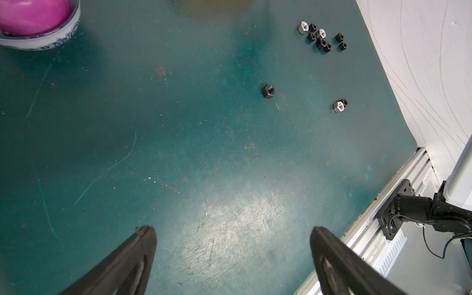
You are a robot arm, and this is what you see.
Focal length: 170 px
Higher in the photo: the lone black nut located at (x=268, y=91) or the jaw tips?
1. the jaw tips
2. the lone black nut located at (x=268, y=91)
2
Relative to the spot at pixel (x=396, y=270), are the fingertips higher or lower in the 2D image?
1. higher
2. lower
1
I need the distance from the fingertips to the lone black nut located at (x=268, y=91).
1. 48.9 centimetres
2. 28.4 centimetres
2
